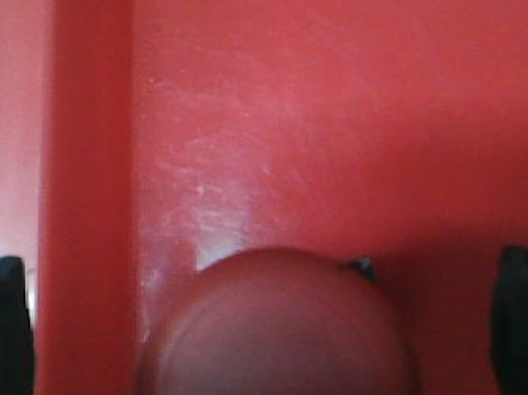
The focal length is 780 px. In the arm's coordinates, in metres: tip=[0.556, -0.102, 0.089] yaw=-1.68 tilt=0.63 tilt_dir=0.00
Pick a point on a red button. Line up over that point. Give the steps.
Red button: at (279, 370)
Going straight down, the gripper lands at: (280, 313)
Error right in the image ≈ 0.001 m
Error up in the image ≈ -0.007 m
Image right, in the arm's axes = (cos(yaw), sin(yaw)) = (cos(-1.68), sin(-1.68)) = (-0.109, -0.994)
Image up, in the arm's axes = (-sin(yaw), cos(yaw)) = (0.994, -0.109)
Move = error right × image right + error up × image up = 0.001 × (-0.109, -0.994) + (-0.007) × (0.994, -0.109) = (-0.007, 0.000) m
Goal = tip + move = (0.556, -0.102) + (-0.007, 0.000) = (0.549, -0.102) m
Length of the move = √((-0.007)² + 0.000²) = 0.007 m
Lined up already (within 0.02 m)? 0.007 < 0.02, so yes
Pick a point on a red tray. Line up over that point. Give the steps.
Red tray: at (422, 24)
Going straight down, the gripper lands at: (280, 313)
Error right in the image ≈ 0.032 m
Error up in the image ≈ 0.067 m
Image right, in the arm's axes = (cos(yaw), sin(yaw)) = (cos(-1.68), sin(-1.68)) = (-0.109, -0.994)
Image up, in the arm's axes = (-sin(yaw), cos(yaw)) = (0.994, -0.109)
Move = error right × image right + error up × image up = 0.032 × (-0.109, -0.994) + 0.067 × (0.994, -0.109) = (0.063, -0.039) m
Goal = tip + move = (0.556, -0.102) + (0.063, -0.039) = (0.619, -0.141) m
Length of the move = √(0.063² + (-0.039)²) = 0.074 m
Lined up already (within 0.02 m)? 0.074 ≥ 0.02, so no
